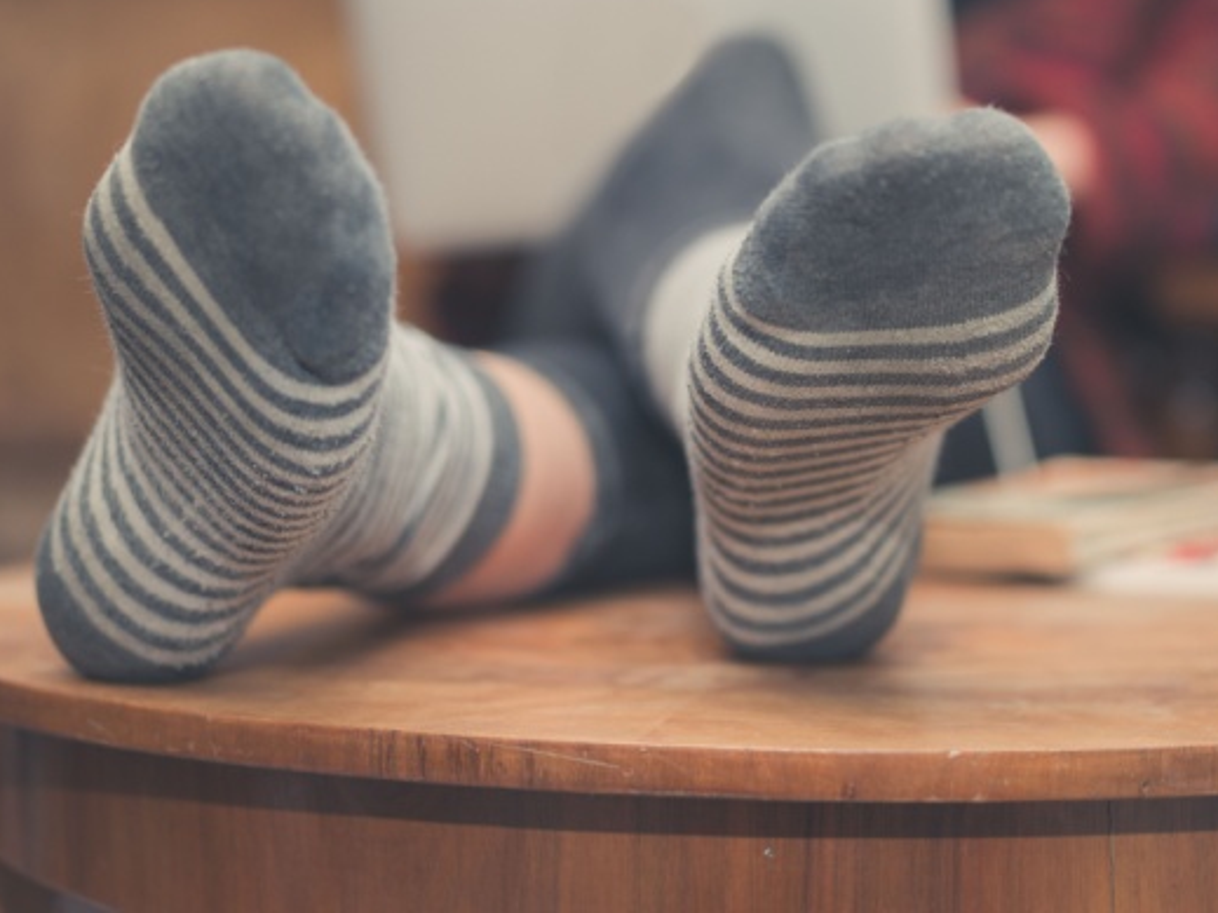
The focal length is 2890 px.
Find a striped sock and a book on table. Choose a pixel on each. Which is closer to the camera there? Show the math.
Striped sock: at (259, 390), depth ≈ 101.4 cm
Book on table: at (1097, 515), depth ≈ 139.3 cm
Compare the depths: 101.4 < 139.3
Closer to the camera: striped sock
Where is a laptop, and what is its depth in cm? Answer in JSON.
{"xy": [627, 5], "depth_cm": 151.9}
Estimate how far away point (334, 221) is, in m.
0.993
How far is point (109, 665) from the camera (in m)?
1.088
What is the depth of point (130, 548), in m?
1.069
